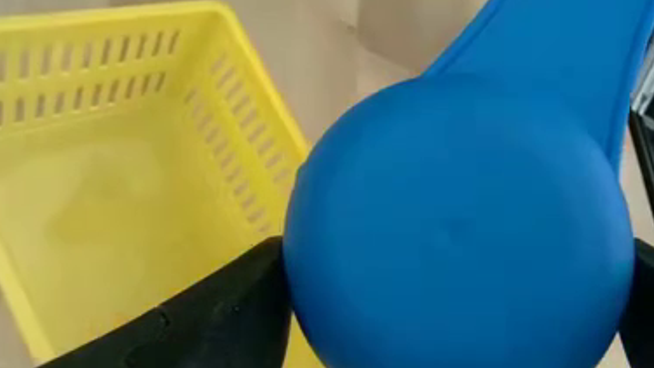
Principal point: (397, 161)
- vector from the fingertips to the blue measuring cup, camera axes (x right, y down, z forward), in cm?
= (-0.1, -0.8, -2.6)
